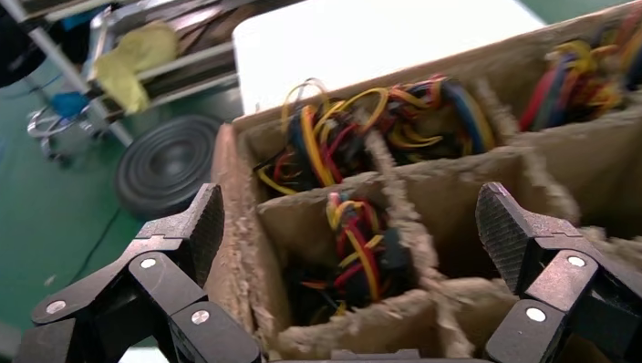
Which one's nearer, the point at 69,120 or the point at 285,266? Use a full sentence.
The nearer to the camera, of the point at 69,120 and the point at 285,266, is the point at 285,266.
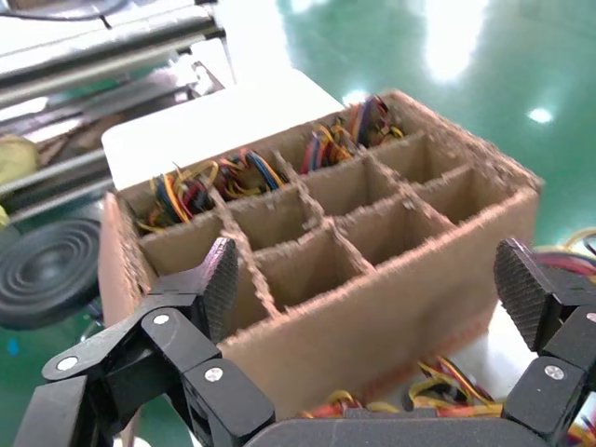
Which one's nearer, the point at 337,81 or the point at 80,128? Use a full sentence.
The nearer to the camera, of the point at 337,81 and the point at 80,128, is the point at 80,128.
